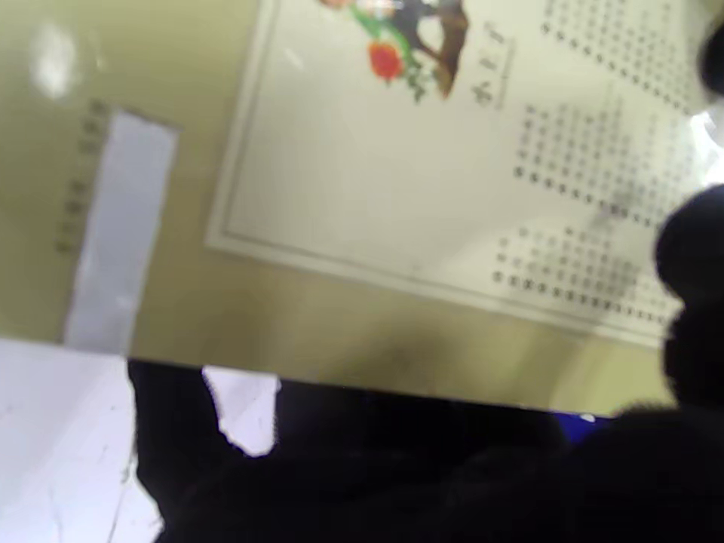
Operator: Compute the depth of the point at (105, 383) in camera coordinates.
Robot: ~161 mm
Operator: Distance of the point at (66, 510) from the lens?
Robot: ~150 mm
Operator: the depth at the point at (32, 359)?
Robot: ~138 mm
